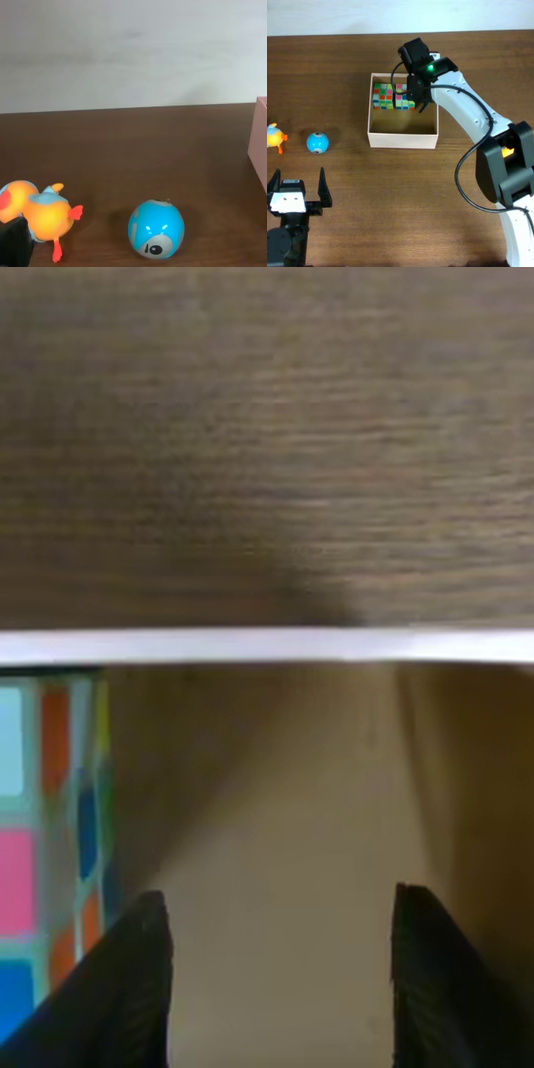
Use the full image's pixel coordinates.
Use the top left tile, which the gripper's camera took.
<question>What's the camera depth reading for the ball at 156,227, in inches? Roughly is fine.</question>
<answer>9</answer>
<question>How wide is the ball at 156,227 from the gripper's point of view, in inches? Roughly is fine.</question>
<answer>2</answer>
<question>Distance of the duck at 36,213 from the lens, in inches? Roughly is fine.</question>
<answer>11</answer>
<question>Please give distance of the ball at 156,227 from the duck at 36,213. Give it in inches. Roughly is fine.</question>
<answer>5</answer>
